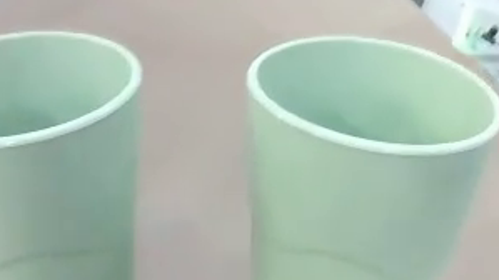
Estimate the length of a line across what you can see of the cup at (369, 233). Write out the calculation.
Actual span: about 7.2 cm
Edge pixels: (252, 236), (458, 232)
Span in pixels = sqrt((458 - 252)^2 + (236 - 232)^2) = 206 px
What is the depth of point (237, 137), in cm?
48.7
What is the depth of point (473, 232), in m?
0.398
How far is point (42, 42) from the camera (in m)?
0.227
